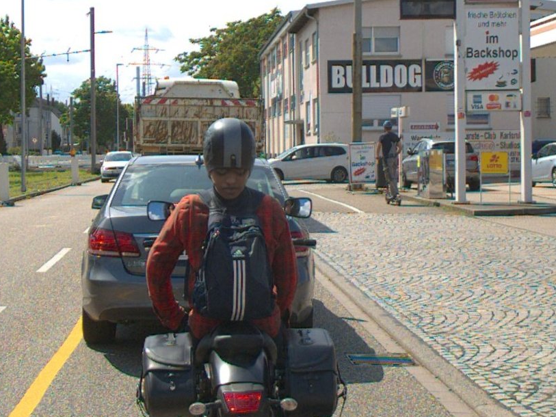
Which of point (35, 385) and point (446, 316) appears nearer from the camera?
point (35, 385)

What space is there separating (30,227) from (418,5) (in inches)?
406

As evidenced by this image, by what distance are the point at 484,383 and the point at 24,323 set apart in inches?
175

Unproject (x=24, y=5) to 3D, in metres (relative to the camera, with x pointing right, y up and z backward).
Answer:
(-9.54, 7.26, -40.84)

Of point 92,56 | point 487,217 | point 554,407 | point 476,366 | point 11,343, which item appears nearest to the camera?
point 554,407

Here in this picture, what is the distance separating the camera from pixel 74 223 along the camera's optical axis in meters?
22.4

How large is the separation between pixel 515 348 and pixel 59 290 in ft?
18.0

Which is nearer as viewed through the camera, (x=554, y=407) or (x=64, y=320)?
(x=554, y=407)

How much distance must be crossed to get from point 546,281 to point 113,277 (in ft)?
19.4

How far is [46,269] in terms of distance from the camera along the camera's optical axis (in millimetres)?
14027

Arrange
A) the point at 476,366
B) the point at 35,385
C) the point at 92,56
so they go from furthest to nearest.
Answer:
the point at 92,56 → the point at 476,366 → the point at 35,385

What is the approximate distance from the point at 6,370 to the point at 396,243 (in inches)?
400

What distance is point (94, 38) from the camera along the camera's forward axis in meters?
68.9

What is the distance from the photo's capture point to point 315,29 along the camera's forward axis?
2023 inches

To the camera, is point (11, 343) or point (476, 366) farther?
point (11, 343)

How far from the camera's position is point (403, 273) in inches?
540

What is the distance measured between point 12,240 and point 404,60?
33703 mm

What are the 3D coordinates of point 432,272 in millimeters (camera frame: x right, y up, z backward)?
(1866, -734, -13540)

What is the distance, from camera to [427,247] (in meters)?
16.6

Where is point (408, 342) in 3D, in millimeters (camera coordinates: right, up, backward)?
(1064, -1039, -9152)

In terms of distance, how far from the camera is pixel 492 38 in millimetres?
25850

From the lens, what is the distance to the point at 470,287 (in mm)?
12074

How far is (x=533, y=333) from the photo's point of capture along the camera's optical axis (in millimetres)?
9178
